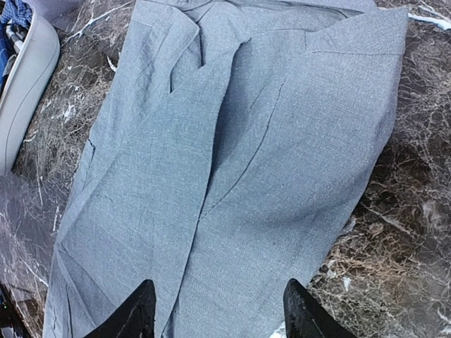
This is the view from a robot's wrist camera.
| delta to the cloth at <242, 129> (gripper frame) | 1 cm to the right, 4 cm up and 9 cm forward. |
